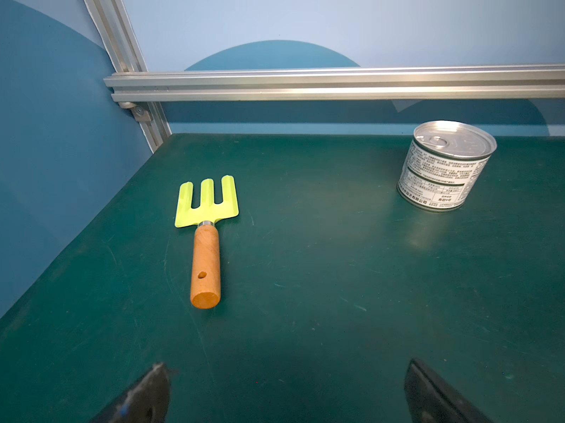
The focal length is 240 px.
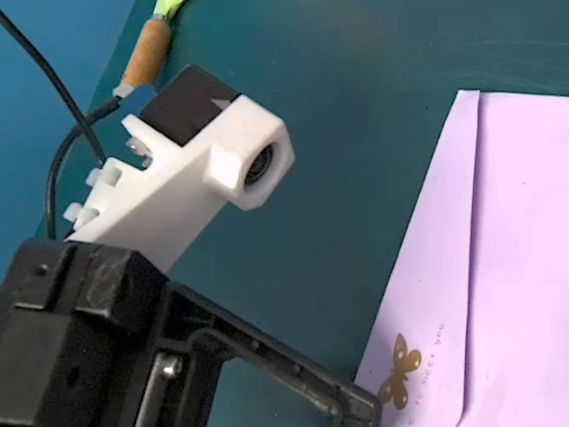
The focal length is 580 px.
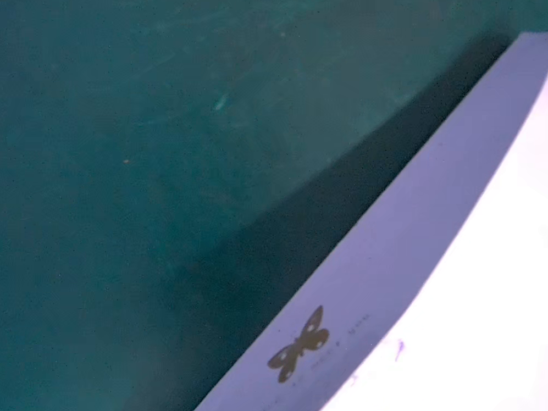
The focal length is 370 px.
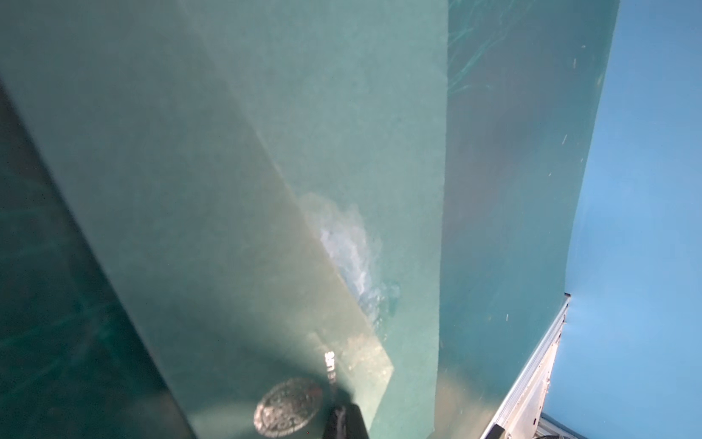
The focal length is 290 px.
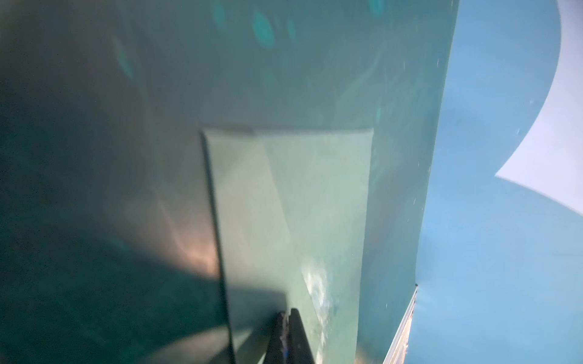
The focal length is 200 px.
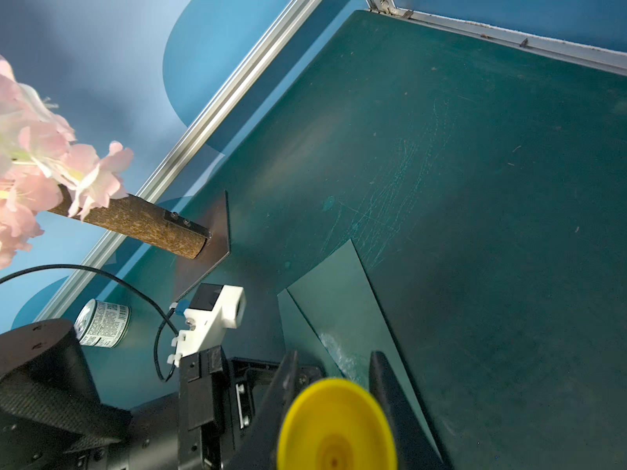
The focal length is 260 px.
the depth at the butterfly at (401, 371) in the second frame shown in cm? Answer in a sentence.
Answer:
The camera sees the butterfly at (401, 371) in the second frame shown at a depth of 22.0 centimeters.
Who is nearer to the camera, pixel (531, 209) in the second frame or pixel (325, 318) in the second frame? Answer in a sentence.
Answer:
For pixel (531, 209) in the second frame versus pixel (325, 318) in the second frame, closer to the camera is pixel (531, 209) in the second frame.
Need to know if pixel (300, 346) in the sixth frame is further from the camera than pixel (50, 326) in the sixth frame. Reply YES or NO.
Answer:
YES
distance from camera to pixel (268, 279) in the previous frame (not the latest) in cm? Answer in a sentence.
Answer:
The scene depth at pixel (268, 279) in the previous frame (not the latest) is 8.6 centimeters.
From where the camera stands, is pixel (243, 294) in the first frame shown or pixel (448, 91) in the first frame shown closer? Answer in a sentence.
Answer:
Of pixel (243, 294) in the first frame shown and pixel (448, 91) in the first frame shown, the one in front from the camera's view is pixel (243, 294) in the first frame shown.
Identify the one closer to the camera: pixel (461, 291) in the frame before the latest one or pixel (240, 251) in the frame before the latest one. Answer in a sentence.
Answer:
Of pixel (461, 291) in the frame before the latest one and pixel (240, 251) in the frame before the latest one, the camera is closer to pixel (240, 251) in the frame before the latest one.
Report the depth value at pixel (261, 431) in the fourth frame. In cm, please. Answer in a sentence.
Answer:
The z-distance from the camera to pixel (261, 431) in the fourth frame is 8.2 centimeters.
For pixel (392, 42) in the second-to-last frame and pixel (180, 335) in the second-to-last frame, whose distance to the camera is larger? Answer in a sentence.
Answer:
Of pixel (392, 42) in the second-to-last frame and pixel (180, 335) in the second-to-last frame, the one with the larger depth is pixel (392, 42) in the second-to-last frame.
